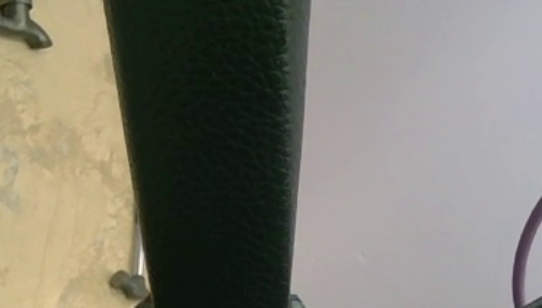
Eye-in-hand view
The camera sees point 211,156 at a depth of 3.4 inches.
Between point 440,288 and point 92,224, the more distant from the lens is point 440,288.
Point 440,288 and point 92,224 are 15.9 inches apart.
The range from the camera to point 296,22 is 3.1 inches.
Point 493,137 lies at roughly 28.4 inches from the camera.
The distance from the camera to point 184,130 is 3.3 inches.
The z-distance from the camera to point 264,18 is 3.0 inches.
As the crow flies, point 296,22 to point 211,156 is 0.8 inches.
